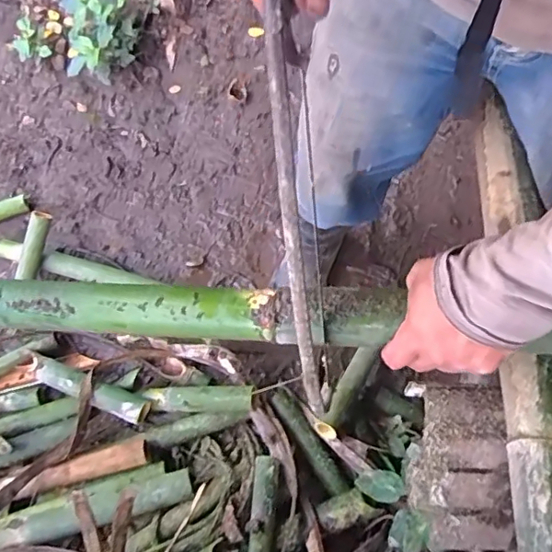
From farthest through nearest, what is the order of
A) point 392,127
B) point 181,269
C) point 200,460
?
1. point 181,269
2. point 200,460
3. point 392,127

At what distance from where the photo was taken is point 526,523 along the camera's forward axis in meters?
0.433

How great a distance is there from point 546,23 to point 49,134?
1.092 m

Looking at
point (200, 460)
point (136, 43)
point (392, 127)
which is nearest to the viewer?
point (392, 127)

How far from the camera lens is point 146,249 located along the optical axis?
46.13 inches

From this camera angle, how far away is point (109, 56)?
1.238 meters

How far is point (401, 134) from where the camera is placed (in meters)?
0.601

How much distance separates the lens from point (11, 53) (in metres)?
1.263

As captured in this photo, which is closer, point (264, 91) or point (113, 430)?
point (113, 430)

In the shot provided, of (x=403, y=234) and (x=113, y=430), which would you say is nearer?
(x=113, y=430)

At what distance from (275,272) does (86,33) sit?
0.676 m

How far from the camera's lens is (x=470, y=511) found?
0.480 m

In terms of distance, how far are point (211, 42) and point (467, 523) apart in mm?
1193

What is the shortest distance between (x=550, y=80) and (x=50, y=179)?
1038mm

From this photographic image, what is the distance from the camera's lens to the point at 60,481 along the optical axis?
915 mm

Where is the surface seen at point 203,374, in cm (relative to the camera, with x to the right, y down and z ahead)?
(-13.5, 18.5, 102.1)

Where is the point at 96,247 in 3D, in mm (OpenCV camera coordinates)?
(-381, -59, 1158)

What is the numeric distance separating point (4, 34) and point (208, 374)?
0.935 meters

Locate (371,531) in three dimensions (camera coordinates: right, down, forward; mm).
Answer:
(155, 416, 890)

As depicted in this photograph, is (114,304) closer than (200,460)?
Yes

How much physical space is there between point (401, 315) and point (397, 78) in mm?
239

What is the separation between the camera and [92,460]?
924mm

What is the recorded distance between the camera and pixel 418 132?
1.962 ft
